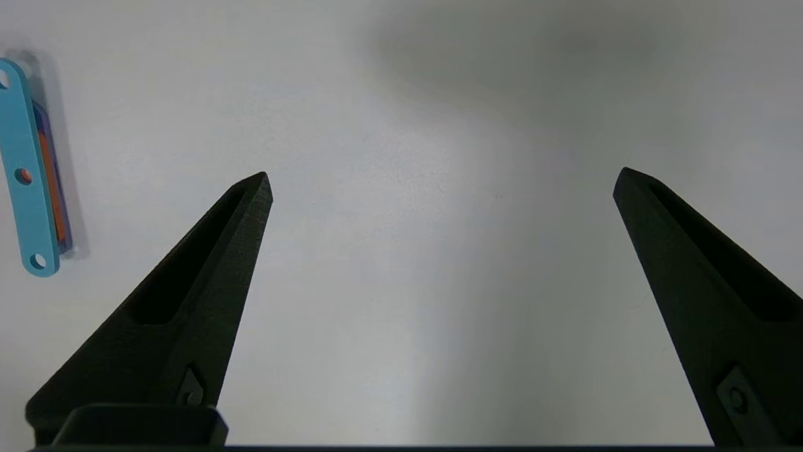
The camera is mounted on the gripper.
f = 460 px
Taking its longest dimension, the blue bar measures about 5 inches.
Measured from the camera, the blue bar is 9 inches away.
